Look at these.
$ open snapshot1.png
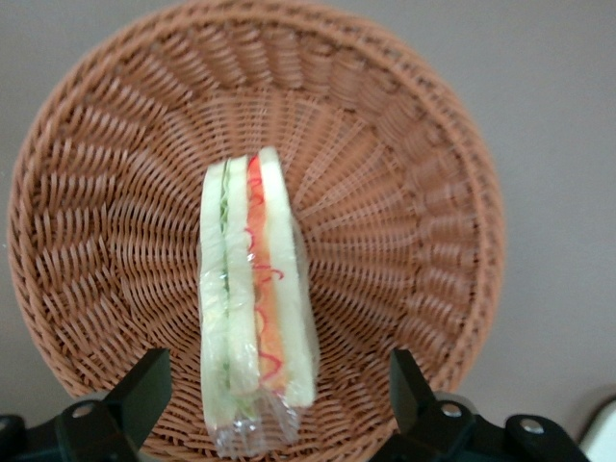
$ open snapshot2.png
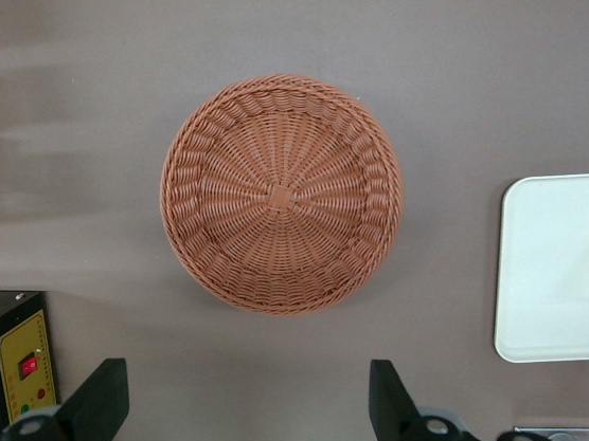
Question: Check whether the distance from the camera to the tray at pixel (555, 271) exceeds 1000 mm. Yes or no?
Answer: no

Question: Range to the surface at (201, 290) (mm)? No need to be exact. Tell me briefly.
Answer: It's about 578 mm away.

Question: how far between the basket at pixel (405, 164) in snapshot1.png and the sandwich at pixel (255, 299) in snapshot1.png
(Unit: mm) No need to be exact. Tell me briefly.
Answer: Close to 138 mm.

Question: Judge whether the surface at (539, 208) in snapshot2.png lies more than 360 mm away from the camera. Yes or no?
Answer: yes

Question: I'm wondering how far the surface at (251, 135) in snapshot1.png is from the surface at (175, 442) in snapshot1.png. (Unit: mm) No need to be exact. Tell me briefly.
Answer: It comes to 209 mm.

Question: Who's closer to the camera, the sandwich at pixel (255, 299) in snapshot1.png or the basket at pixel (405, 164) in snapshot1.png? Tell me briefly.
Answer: Pretty sure it's the sandwich.

